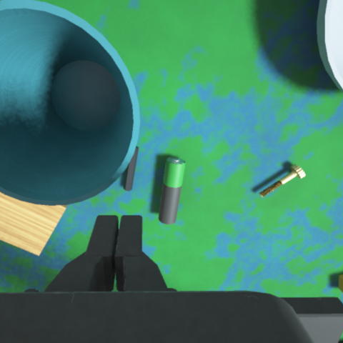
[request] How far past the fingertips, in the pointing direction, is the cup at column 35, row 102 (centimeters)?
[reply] 9.5 cm.
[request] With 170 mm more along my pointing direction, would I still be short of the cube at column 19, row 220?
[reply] No.
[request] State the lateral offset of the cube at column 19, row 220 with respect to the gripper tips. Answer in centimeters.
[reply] 8.8 cm left.
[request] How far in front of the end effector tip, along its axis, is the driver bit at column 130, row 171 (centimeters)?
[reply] 11.8 cm.
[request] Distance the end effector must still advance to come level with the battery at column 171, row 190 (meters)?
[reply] 0.108 m.
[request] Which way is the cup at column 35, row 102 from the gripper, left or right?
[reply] Left.
